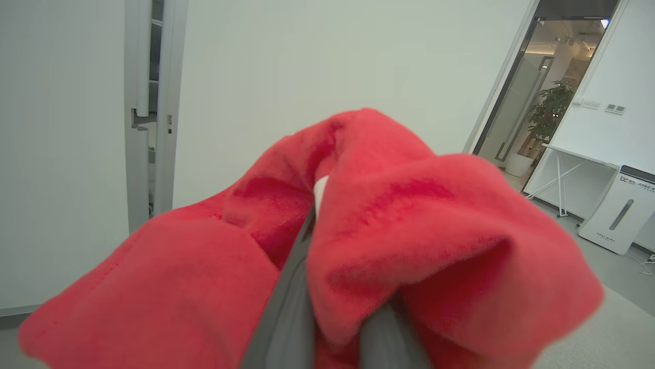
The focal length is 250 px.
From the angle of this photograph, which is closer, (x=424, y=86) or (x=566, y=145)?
(x=424, y=86)

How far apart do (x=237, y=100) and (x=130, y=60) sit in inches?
7.25

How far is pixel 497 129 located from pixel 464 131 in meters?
3.36

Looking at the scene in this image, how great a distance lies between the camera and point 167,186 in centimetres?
52.0

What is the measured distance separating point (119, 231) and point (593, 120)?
3752mm

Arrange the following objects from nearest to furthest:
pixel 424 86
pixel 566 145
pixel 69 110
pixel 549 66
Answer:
pixel 69 110 → pixel 424 86 → pixel 566 145 → pixel 549 66

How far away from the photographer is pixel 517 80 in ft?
10.87

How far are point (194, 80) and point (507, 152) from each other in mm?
4707

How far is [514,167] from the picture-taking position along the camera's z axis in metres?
3.90

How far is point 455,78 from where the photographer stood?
2.551 feet

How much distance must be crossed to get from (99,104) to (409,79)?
2.283 feet

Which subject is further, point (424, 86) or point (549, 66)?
point (549, 66)

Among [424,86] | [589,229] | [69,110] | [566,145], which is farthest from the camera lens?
[566,145]

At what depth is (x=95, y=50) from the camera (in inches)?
14.81

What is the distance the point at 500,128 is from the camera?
361.0 cm

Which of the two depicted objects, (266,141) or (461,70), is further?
(461,70)

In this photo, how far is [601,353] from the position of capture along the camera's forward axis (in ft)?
1.20

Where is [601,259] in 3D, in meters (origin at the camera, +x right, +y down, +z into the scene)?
(2.142, 0.588, 1.857)

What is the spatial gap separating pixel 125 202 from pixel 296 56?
18.07 inches

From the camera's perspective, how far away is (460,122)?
888mm

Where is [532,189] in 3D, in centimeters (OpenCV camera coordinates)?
(242.0, 5.9, 289.5)

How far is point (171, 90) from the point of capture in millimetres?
454

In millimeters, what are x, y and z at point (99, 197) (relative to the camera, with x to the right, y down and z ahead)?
(-437, 25, 465)
